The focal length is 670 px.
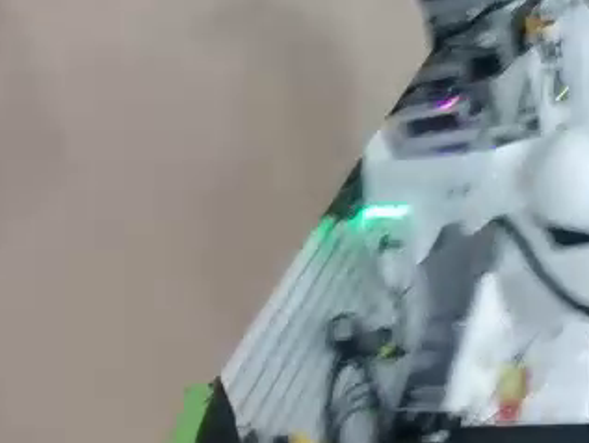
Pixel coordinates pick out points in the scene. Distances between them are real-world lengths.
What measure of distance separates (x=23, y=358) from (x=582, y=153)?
759 millimetres

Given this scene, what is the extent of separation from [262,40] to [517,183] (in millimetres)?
469

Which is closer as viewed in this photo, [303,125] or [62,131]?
[62,131]

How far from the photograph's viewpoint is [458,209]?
0.994 metres

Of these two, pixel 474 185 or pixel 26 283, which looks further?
pixel 474 185

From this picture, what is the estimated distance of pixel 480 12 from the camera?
225.1cm

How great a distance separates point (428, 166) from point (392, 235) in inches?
4.81

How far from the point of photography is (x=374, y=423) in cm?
101.9

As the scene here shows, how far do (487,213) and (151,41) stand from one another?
2.069ft

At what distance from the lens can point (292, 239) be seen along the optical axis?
0.667m

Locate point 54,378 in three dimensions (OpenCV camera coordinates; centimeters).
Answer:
(-14.6, 9.6, 38.7)

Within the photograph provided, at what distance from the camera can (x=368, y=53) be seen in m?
0.851

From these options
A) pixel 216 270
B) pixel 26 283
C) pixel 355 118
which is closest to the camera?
pixel 26 283

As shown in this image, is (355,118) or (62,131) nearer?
(62,131)

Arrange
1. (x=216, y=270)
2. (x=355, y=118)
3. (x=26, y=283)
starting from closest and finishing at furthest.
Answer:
(x=26, y=283) → (x=216, y=270) → (x=355, y=118)

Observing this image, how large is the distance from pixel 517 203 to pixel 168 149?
1.968 feet

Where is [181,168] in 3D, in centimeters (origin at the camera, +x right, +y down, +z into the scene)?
(-9.1, -4.1, 53.5)

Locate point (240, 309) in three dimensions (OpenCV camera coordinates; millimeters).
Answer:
(-47, 77, 582)

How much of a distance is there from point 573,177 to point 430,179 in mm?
236

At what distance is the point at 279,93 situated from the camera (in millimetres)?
674

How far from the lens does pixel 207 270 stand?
553 millimetres

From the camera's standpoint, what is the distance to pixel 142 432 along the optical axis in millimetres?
451

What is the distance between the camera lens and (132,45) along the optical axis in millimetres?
496
